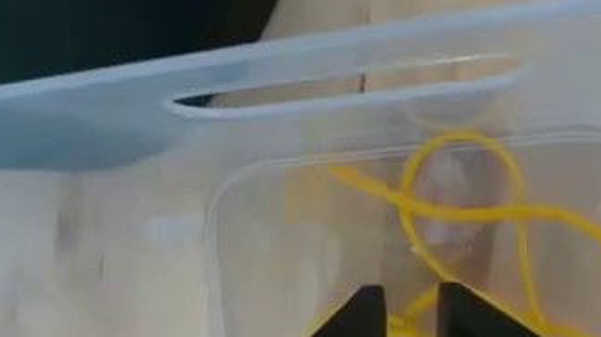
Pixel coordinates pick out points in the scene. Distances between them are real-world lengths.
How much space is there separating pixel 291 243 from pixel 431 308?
1.62 inches

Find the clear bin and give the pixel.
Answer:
[15,240]

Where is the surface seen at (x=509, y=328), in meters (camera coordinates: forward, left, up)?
(0.080, -0.030, -0.023)

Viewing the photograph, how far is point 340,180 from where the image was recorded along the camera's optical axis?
154mm

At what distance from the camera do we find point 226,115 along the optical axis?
16.4 centimetres

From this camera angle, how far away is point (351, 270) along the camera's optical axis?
0.15 meters

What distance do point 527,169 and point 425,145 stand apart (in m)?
0.03

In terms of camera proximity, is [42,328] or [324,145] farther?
[42,328]

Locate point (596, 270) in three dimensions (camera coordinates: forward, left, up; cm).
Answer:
(13.1, -7.0, -2.4)

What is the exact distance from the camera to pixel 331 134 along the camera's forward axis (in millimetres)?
155

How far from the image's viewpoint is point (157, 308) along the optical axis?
0.575 feet

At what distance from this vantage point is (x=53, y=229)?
0.19m

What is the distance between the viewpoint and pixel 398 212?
14.8cm

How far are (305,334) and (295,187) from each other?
0.04 metres

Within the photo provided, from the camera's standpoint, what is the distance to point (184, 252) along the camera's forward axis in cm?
17.1

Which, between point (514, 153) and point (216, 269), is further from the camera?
point (216, 269)

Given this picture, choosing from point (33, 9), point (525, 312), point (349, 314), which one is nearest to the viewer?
point (349, 314)

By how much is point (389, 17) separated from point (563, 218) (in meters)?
0.07
